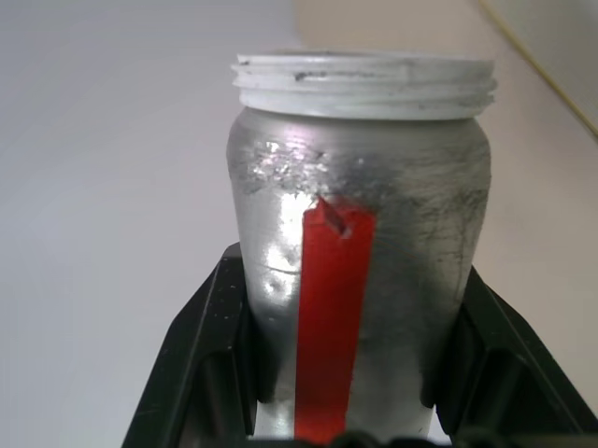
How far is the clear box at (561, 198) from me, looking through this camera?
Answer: I can't find the clear box in this picture.
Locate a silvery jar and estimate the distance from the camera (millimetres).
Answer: (365, 197), 53 millimetres
